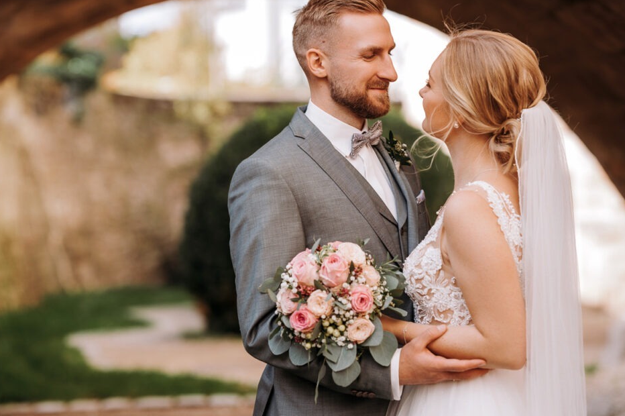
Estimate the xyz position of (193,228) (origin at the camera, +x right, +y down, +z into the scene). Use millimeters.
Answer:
(-1619, 278, 10075)

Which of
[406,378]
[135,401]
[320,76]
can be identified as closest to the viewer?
[406,378]

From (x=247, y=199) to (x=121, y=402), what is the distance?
5.12 m

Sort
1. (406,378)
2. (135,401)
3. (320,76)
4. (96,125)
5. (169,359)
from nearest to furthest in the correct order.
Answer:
(406,378) < (320,76) < (135,401) < (169,359) < (96,125)

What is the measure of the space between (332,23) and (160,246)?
44.2 feet

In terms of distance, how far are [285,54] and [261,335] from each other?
16.6 metres

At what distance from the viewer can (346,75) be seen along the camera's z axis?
8.43ft

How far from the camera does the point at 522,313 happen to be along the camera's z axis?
2.20 m

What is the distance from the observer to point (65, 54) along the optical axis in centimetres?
1408

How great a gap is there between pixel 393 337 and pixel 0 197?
10.3 m

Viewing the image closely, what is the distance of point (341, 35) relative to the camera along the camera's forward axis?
2574 millimetres

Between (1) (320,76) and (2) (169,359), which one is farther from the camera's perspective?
(2) (169,359)

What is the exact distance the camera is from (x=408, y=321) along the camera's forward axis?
2.59m

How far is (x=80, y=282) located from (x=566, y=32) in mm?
11619

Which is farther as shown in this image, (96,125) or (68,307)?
(96,125)

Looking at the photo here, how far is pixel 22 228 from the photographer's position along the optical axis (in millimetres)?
12178

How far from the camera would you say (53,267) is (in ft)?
43.7

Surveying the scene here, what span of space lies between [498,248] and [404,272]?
0.39 meters

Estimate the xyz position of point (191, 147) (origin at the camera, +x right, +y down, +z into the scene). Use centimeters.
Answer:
(-258, -128, 1577)

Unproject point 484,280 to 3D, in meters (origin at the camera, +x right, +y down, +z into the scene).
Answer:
(0.50, 0.21, 2.16)

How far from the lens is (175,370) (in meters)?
8.50

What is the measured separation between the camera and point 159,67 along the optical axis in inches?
673

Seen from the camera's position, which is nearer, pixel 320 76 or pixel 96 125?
pixel 320 76
